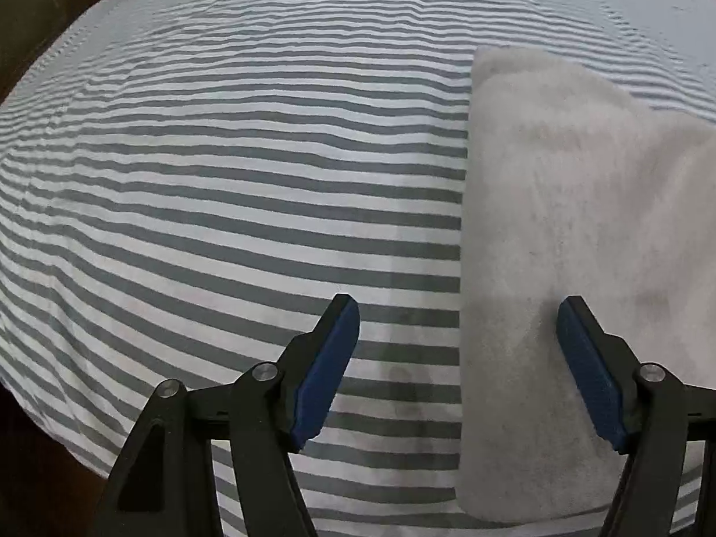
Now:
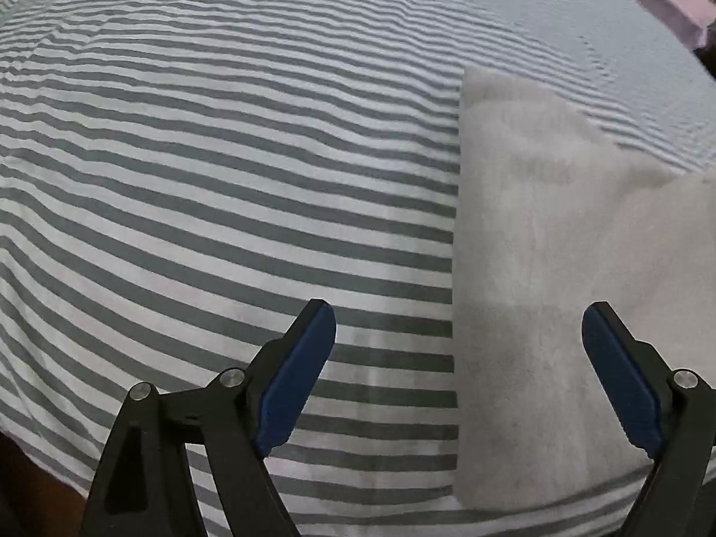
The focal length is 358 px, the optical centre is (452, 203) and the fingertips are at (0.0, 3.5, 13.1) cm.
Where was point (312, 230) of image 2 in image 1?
[327, 229]
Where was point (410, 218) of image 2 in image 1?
[423, 208]
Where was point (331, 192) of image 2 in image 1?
[345, 192]
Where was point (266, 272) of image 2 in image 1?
[284, 274]
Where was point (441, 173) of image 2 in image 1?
[454, 160]
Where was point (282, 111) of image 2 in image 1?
[296, 123]
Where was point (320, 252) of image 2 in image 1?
[334, 250]
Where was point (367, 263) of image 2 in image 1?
[379, 257]
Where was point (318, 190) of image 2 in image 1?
[332, 191]
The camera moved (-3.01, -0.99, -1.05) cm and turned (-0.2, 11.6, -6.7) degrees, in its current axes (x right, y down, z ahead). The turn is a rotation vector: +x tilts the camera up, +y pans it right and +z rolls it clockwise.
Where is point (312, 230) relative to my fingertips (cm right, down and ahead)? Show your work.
Match in image 1: (327, 229)
Lens distortion: small
Corrected for the turn = (327, 229) rotated by (0.2, -11.6, 6.7) degrees = (236, 210)
Disparity in x = 236 - 312 = -76 px
Pixels from centre = 236 - 452 = -216 px
Depth = (focal length · move right - pixels from centre · move ahead) / disparity = (358 · (-3.01) - (-216) · (-1.05)) / (-76) = (-1077.58 - 226.8) / (-76) = -1304.38 / (-76) = 17.2 cm
Right of the camera ≈ -7.1 cm
Down from the camera ≈ 1.4 cm
Offset = (right, down, depth) - fingertips = (-7.1, 1.4, 17.2) - (0.0, 3.5, 13.1) = (-7.1, -2.1, 4.1) cm
Is that point where the fingertips would close? no
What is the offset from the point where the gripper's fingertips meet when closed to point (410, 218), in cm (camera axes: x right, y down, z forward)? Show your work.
Match in image 1: (423, 208)
Lens distortion: small
Corrected for the turn = (423, 208) rotated by (0.2, -11.6, 6.7) degrees = (348, 199)
Disparity in x = 348 - 410 = -62 px
Pixels from centre = 348 - 452 = -104 px
Depth = (focal length · move right - pixels from centre · move ahead) / disparity = (358 · (-3.01) - (-104) · (-1.05)) / (-62) = (-1077.58 - 109.2) / (-62) = -1186.78 / (-62) = 19.1 cm
Right of the camera = (x - centre x) · depth / focal length = (410 - 452) · 19.1 / 358 = -2.2 cm
Down from the camera = (y - centre y) · depth / focal length = (218 - 203) · 19.1 / 358 = 0.8 cm
Offset = (right, down, depth) - fingertips = (-2.2, 0.8, 19.1) - (0.0, 3.5, 13.1) = (-2.2, -2.7, 6.0) cm
Is that point where the fingertips would close? no
